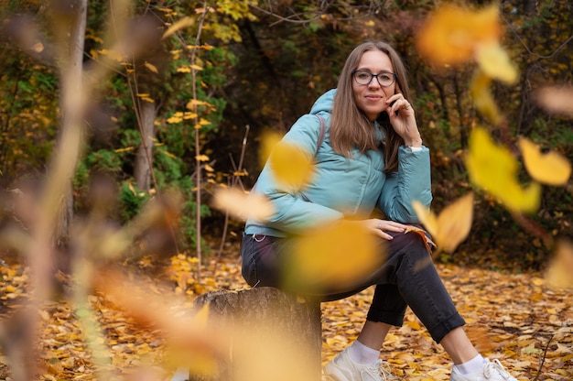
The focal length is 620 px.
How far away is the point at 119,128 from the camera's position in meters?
6.24

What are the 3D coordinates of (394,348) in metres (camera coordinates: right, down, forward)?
(0.59, 0.86, 3.39)

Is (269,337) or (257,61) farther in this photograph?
(257,61)

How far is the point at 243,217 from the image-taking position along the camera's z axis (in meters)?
4.05

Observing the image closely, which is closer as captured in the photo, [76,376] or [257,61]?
[76,376]

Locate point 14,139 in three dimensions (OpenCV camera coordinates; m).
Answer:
(-2.69, -0.50, 6.12)

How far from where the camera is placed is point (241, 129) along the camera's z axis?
829 centimetres

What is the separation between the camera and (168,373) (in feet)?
8.98

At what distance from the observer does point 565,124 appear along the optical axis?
6590 mm

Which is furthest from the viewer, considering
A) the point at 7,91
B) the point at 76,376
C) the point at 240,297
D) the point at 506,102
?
the point at 506,102

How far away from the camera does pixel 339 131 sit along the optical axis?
7.73 ft

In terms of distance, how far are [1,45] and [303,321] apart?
4194 millimetres

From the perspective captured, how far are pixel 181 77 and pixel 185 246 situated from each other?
1.68 m

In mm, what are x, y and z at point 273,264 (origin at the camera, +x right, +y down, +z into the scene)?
(-47, 262, 2207)

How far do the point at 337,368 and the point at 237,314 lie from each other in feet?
1.88

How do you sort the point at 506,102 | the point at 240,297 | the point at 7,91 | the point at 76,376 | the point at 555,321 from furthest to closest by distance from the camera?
the point at 506,102, the point at 7,91, the point at 555,321, the point at 76,376, the point at 240,297

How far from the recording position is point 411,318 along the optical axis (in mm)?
4336

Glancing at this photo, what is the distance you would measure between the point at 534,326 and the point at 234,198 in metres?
2.75

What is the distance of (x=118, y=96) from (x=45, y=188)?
4.56 ft

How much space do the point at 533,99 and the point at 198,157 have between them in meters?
4.03

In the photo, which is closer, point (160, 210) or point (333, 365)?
point (333, 365)

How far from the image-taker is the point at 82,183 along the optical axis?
5656 mm

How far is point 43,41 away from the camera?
5.11 m
